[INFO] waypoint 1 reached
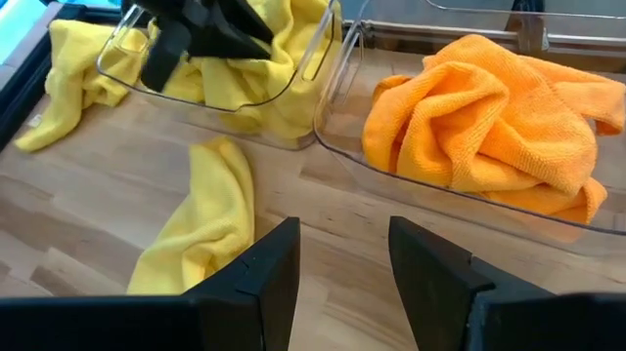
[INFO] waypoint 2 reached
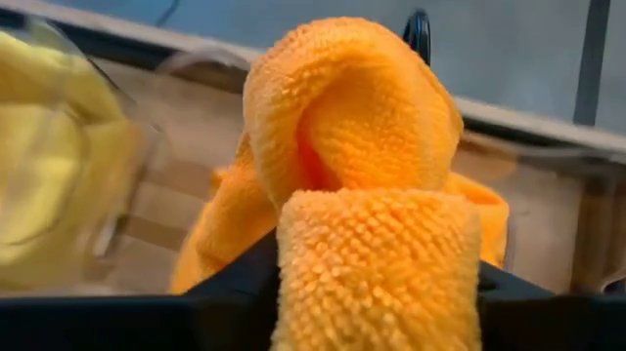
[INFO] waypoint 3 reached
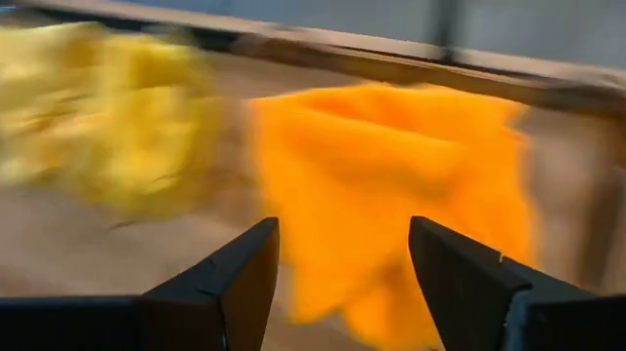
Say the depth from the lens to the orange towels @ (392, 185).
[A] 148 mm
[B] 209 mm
[B]

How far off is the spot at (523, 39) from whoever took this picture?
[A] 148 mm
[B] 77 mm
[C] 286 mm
[C]

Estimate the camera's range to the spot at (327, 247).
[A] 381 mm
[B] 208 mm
[B]

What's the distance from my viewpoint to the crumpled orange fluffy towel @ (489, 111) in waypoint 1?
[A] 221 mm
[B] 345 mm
[A]

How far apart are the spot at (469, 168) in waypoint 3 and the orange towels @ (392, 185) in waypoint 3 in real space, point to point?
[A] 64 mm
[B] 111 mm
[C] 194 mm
[A]

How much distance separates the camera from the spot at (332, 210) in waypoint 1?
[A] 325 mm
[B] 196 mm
[A]

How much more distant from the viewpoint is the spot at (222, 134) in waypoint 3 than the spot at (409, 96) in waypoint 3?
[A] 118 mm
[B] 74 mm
[A]

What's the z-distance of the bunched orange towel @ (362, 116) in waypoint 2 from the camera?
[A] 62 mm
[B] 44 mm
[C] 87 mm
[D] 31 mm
[C]

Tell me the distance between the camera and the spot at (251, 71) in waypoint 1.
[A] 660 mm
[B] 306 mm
[B]

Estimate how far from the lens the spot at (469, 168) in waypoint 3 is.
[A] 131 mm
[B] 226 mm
[B]

